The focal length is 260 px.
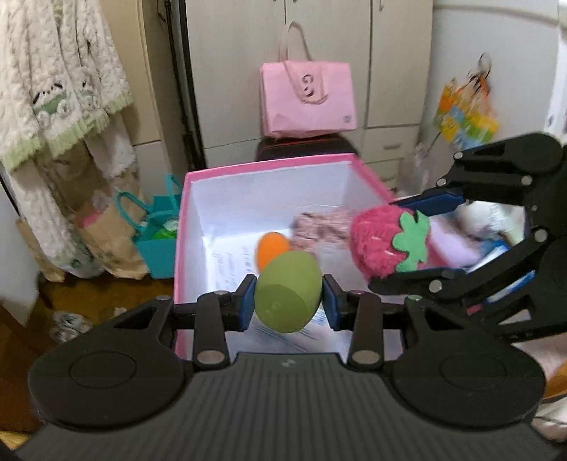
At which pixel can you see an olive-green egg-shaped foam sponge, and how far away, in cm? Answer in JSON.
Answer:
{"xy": [288, 290], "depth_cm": 12.5}

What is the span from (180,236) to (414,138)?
1.309 meters

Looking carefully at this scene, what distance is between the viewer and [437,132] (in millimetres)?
1053

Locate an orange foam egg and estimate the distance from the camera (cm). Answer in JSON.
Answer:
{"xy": [270, 248], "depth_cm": 29.6}

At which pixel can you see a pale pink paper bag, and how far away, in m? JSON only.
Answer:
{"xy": [308, 99], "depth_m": 0.820}

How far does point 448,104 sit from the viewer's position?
0.825 metres

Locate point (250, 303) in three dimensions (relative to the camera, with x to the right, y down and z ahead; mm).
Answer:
(-17, 41, 123)

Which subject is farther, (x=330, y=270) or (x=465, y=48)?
(x=465, y=48)

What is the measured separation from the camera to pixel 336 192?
342 millimetres

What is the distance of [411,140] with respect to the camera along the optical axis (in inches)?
47.22

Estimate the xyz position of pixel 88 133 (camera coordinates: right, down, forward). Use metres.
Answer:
(-0.617, -0.265, 0.623)

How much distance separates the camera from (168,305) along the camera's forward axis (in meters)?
0.090

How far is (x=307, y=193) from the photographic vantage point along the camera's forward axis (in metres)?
0.333

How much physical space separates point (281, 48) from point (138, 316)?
94.1 cm

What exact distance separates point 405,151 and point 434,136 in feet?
0.607

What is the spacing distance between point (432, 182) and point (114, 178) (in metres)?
1.439

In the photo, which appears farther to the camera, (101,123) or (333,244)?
(101,123)

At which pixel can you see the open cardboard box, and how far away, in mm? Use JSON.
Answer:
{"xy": [269, 198], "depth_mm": 326}

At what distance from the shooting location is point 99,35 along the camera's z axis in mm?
527

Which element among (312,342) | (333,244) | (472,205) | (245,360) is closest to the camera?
(245,360)

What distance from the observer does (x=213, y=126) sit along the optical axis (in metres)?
0.906
